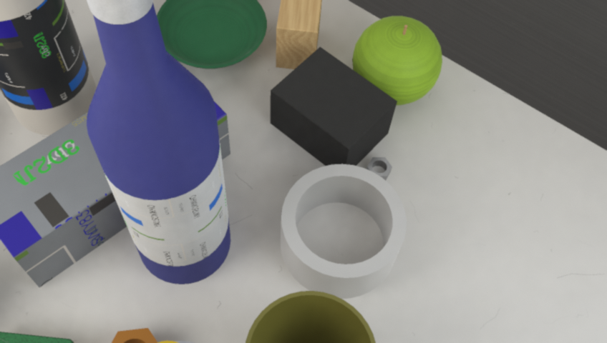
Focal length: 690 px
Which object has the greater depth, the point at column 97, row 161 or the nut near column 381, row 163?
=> The nut near column 381, row 163
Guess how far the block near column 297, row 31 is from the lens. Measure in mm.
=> Roughly 614 mm
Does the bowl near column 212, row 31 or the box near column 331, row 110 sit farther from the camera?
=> The bowl
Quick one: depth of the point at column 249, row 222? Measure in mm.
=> Roughly 581 mm
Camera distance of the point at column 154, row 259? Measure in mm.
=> Roughly 513 mm
